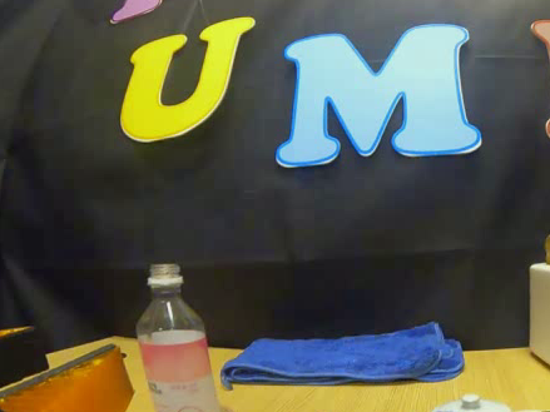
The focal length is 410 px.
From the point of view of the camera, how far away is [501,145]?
555mm

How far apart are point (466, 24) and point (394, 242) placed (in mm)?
475

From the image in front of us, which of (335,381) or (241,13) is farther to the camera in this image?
(241,13)

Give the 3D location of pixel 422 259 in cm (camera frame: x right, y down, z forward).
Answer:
(22.8, 9.5, 58.5)

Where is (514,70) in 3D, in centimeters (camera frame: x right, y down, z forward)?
(37.9, -27.9, 56.2)

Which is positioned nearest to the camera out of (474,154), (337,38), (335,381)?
(335,381)

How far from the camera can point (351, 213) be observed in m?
0.641

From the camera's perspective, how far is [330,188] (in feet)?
2.172

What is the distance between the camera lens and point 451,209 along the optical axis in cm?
57.6

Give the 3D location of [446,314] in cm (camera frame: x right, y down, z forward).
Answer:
(26.0, 19.4, 55.9)

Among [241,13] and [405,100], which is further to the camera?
[241,13]

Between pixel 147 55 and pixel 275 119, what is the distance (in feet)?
1.132

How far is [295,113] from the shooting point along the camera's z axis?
711mm

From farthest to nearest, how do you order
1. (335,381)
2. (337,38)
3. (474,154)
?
(337,38)
(474,154)
(335,381)

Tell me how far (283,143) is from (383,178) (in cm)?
19.9

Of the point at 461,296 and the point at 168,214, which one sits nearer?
the point at 461,296

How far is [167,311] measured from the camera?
1.036 feet

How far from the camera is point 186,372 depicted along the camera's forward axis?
11.56 inches

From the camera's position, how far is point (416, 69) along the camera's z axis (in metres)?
0.633

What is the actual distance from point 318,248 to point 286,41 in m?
0.467

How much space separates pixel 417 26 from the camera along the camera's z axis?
0.647 meters

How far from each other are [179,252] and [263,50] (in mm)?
463

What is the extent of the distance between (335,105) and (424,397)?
1.770ft
